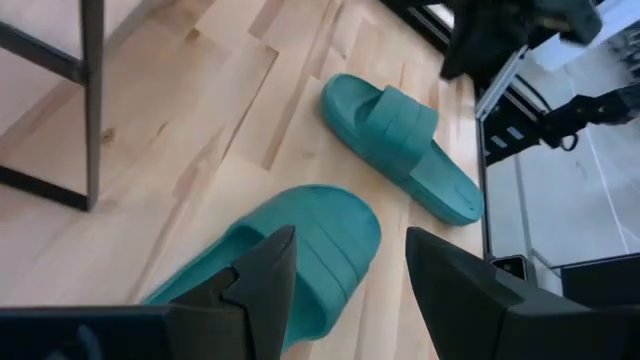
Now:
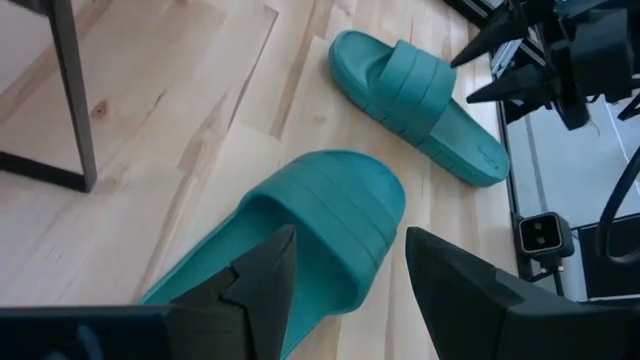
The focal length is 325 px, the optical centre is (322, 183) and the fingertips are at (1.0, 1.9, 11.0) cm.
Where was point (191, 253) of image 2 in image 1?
[180, 272]
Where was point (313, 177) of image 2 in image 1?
[295, 210]
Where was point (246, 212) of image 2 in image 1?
[231, 240]
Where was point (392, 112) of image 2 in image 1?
[376, 152]
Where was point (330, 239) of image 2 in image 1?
[305, 271]
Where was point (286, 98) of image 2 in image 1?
[279, 133]
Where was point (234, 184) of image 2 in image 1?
[222, 212]
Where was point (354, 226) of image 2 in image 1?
[328, 260]
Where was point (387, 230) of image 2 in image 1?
[359, 265]
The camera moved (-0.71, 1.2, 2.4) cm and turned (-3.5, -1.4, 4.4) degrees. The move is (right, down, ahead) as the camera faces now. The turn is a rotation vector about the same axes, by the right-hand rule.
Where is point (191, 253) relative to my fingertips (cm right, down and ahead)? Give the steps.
Same point in image 1: (180, 272)
Lens distortion: small
Without the rotation = (180, 272) rotated by (3.5, 1.4, -4.4) degrees = (198, 260)
Shift in x = 198 − 191 = 7 px, too small to triangulate
Depth ≈ 19.2 cm
Right of the camera = (x − centre x) × depth / focal length = (191 − 322) × 19.2 / 325 = -7.7 cm
Down from the camera = (y − centre y) × depth / focal length = (253 − 183) × 19.2 / 325 = 4.1 cm
Offset = (right, down, depth) − fingertips = (-7.7, 4.1, 19.2) − (1.0, 1.9, 11.0) = (-8.7, 2.2, 8.2) cm
Is that point where the fingertips would close? no
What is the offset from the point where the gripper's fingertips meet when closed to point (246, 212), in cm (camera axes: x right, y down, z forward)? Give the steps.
Same point in image 1: (231, 240)
Lens distortion: small
Without the rotation = (231, 240) rotated by (3.5, 1.4, -4.4) degrees = (244, 226)
Shift in y = 226 − 212 = 14 px
Pixels from centre = 226 − 183 = 43 px
Depth = (focal length × move down − pixels from centre × move ahead) / shift = (325 × 1.2 − 43 × 2.4) / 14 = (390 − 103.2) / 14 = 286.8 / 14 = 20.5 cm
Right of the camera = (x − centre x) × depth / focal length = (246 − 322) × 20.5 / 325 = -4.8 cm
Down from the camera = (y − centre y) × depth / focal length = (212 − 183) × 20.5 / 325 = 1.8 cm
Offset = (right, down, depth) − fingertips = (-4.8, 1.8, 20.5) − (1.0, 1.9, 11.0) = (-5.8, -0.1, 9.5) cm
Is that point where the fingertips would close? no
